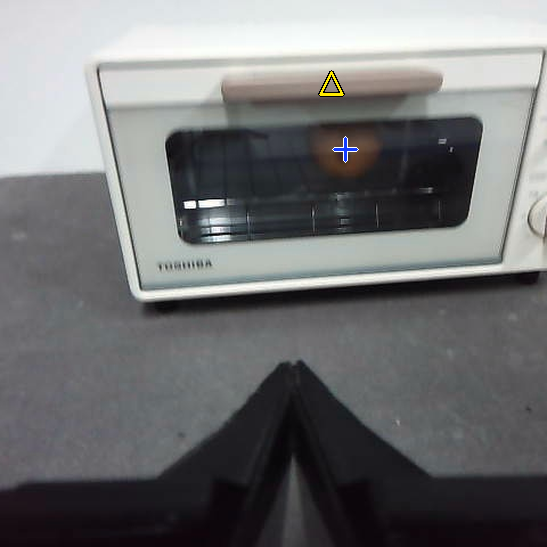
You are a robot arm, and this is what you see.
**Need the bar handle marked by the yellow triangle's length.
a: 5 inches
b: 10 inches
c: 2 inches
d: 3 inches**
a

